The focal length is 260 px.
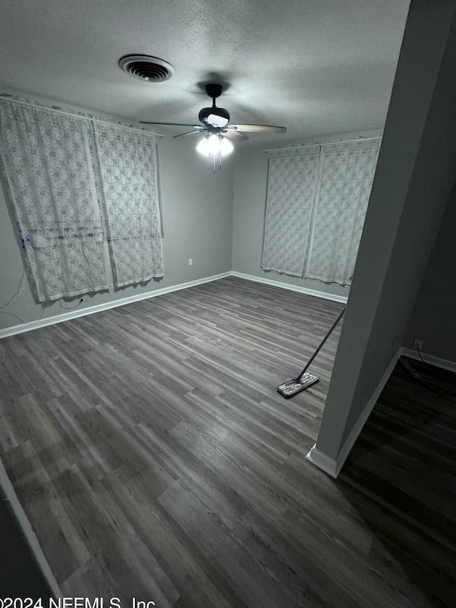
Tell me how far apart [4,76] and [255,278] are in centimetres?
405

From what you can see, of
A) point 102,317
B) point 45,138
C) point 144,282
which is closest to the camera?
point 45,138

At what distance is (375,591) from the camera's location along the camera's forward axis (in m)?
0.99

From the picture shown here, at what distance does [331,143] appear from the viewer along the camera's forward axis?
12.3 feet

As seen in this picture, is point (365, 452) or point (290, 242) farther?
point (290, 242)

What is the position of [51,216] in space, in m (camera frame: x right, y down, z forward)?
(-1.92, -0.94, 2.89)

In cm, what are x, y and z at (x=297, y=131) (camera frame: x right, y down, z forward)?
(95, -236, 365)

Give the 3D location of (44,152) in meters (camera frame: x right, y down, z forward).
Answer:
(-1.86, -1.54, 2.73)

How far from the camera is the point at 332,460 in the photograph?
1444mm

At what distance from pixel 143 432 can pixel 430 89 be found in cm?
216

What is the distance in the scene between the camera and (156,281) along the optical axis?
419 centimetres

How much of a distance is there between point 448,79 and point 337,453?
177cm

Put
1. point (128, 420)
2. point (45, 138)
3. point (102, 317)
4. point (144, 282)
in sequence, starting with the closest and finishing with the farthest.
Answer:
point (128, 420), point (45, 138), point (102, 317), point (144, 282)

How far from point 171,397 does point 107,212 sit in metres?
2.52

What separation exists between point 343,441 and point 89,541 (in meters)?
1.34

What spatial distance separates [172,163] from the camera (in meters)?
3.93

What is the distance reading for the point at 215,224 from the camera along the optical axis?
488 centimetres

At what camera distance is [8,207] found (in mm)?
2644

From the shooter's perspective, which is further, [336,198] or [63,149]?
[336,198]

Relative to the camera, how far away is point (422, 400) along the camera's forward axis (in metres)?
2.06

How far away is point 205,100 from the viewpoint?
2.62 metres

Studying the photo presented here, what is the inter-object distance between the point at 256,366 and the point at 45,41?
2.75 m

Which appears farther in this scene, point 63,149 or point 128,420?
point 63,149
